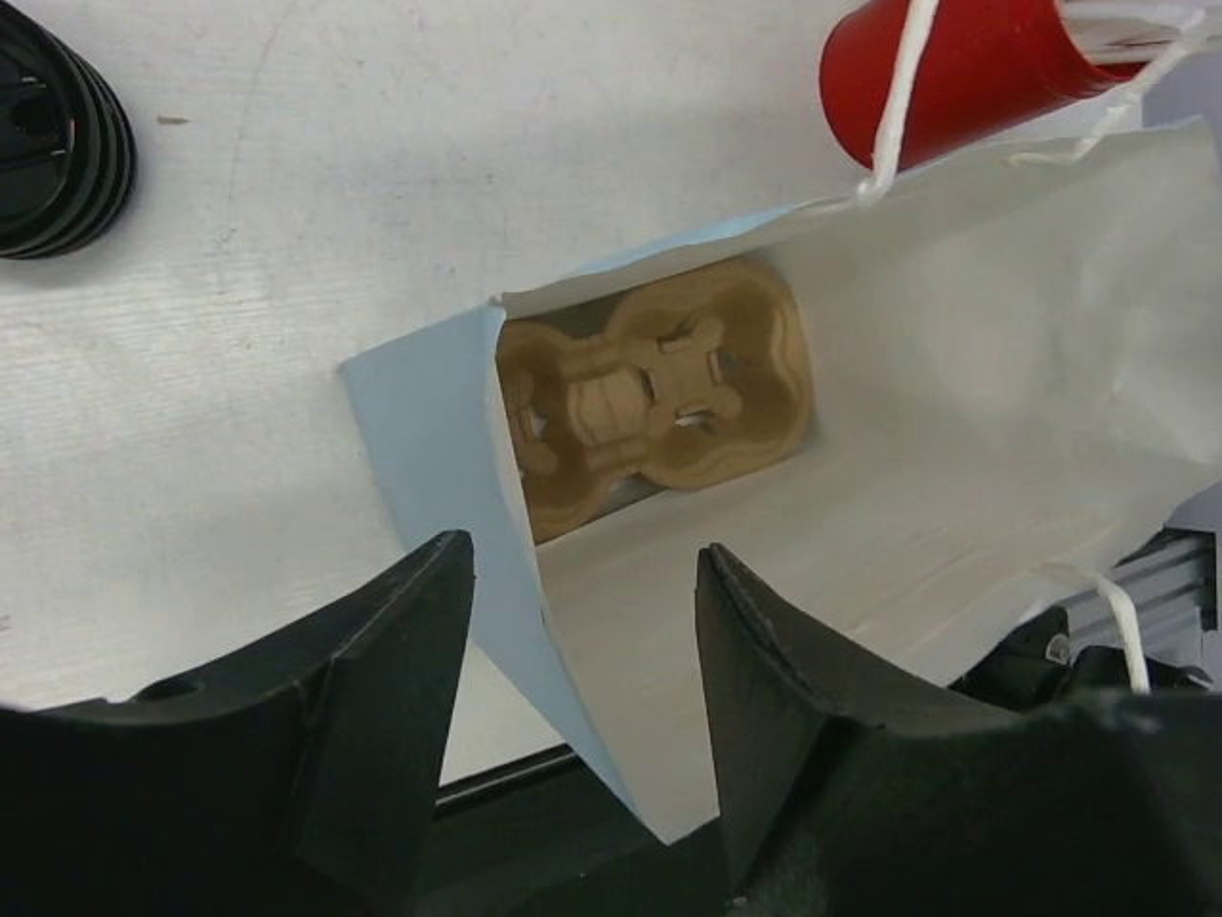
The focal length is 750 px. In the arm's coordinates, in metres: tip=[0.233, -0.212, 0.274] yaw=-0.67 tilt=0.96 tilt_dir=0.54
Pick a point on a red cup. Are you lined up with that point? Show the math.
Red cup: pixel (1003, 65)
Where the gripper would land, going straight down: (383, 493)
Offset right in the picture ≈ 0.286 m
Offset up in the picture ≈ 0.219 m
Picture right, in the arm's axes = (cos(yaw), sin(yaw)) = (cos(-0.67), sin(-0.67)) = (0.784, -0.621)
Picture up, in the arm's axes = (-sin(yaw), cos(yaw)) = (0.621, 0.784)
Move = offset right × picture right + offset up × picture up = 0.286 × (0.784, -0.621) + 0.219 × (0.621, 0.784) = (0.360, -0.006) m
New position = tip + move = (0.233, -0.212) + (0.360, -0.006) = (0.593, -0.218) m
Distance to move = √(0.360² + (-0.006)²) = 0.360 m
Lined up (within 0.02 m)? 0.360 ≥ 0.02, so no
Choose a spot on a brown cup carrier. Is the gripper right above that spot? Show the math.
Brown cup carrier: pixel (690, 396)
Where the gripper would land, going straight down: (383, 493)
Offset right in the picture ≈ 0.145 m
Offset up in the picture ≈ 0.049 m
Picture right, in the arm's axes = (cos(yaw), sin(yaw)) = (cos(-0.67), sin(-0.67)) = (0.784, -0.621)
Picture up, in the arm's axes = (-sin(yaw), cos(yaw)) = (0.621, 0.784)
Move = offset right × picture right + offset up × picture up = 0.145 × (0.784, -0.621) + 0.049 × (0.621, 0.784) = (0.144, -0.052) m
New position = tip + move = (0.233, -0.212) + (0.144, -0.052) = (0.377, -0.264) m
Distance to move = √(0.144² + (-0.052)²) = 0.153 m
Lined up (within 0.02 m)? 0.153 ≥ 0.02, so no
